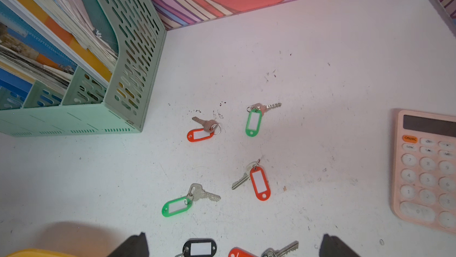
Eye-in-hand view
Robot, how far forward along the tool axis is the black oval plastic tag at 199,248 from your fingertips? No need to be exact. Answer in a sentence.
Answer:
In the pointing direction, the distance still to close between the jaws and the black oval plastic tag at 199,248 is 11 cm.
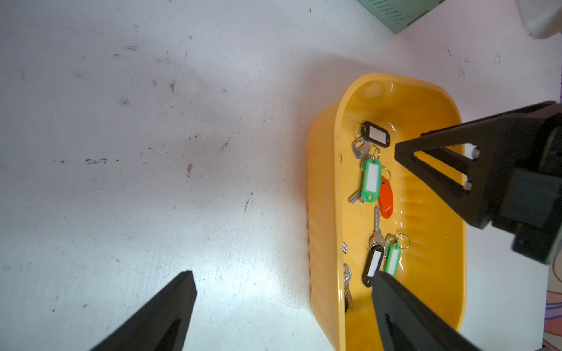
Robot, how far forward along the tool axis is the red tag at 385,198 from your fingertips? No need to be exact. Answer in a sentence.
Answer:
In the pointing direction, the distance still to close between the jaws and the red tag at 385,198 is 14 cm.
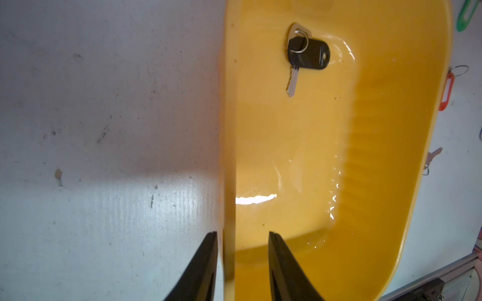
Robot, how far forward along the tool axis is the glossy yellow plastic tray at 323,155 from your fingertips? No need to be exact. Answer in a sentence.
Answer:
In the pointing direction, the distance still to close between the jaws and the glossy yellow plastic tray at 323,155 is 9 cm.
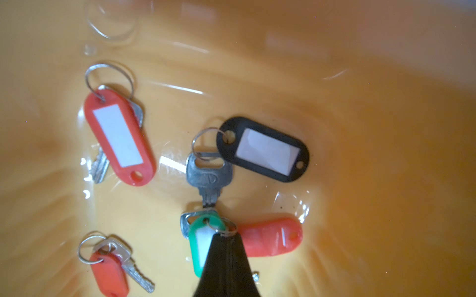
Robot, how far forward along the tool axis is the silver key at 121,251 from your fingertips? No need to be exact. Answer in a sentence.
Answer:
In the pointing direction, the distance still to close between the jaws and the silver key at 121,251 is 1 cm.
